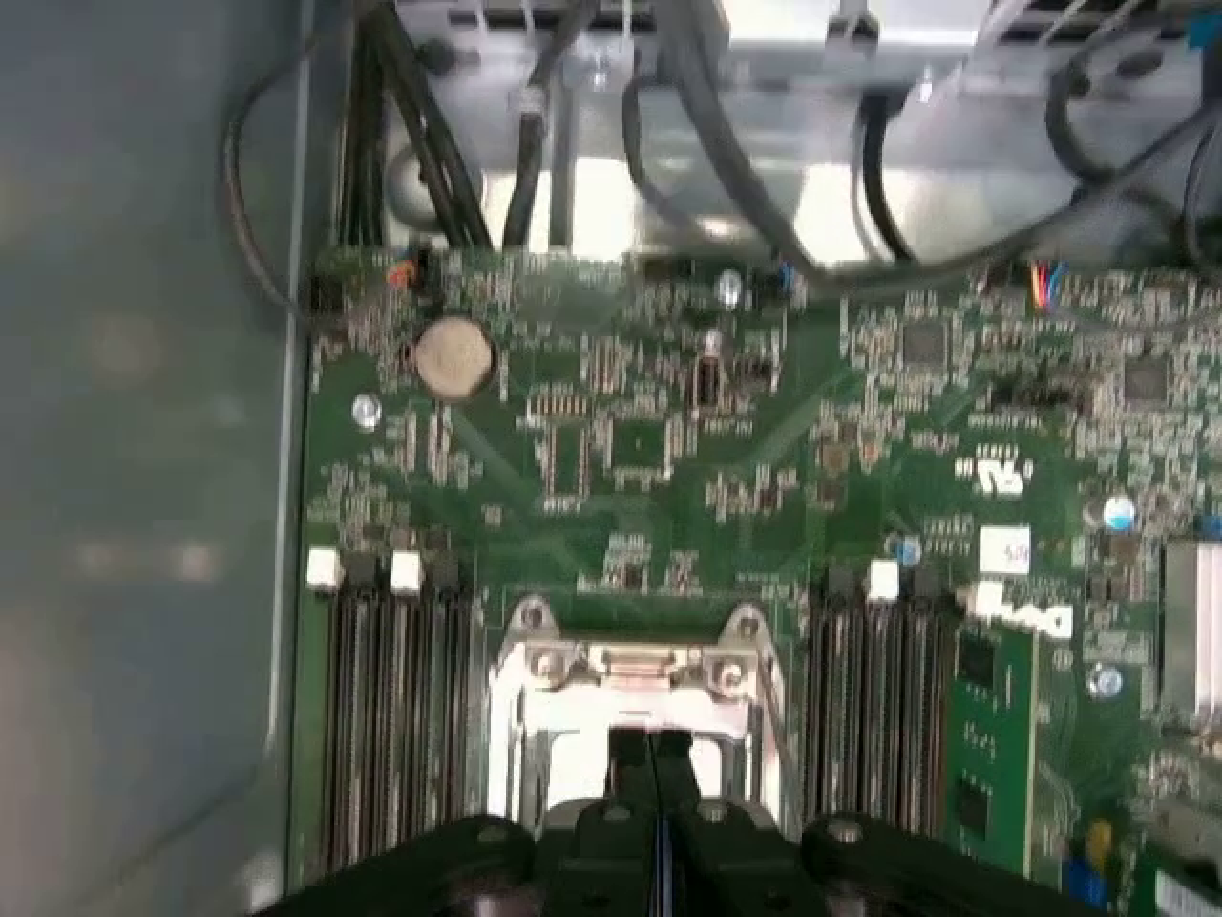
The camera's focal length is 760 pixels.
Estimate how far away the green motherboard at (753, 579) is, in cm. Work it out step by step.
True span ~ 22.0 cm
Endpoints: (303, 566), (1208, 594)
Span in the image = sqrt((1208 - 303)**2 + (594 - 566)**2) = 905 px
Distance = focal length * true span / span in the image = 760 * 22.0 / 905 = 18.5 cm
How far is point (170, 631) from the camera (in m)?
0.149
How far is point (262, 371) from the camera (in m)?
0.183
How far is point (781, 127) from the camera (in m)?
0.214
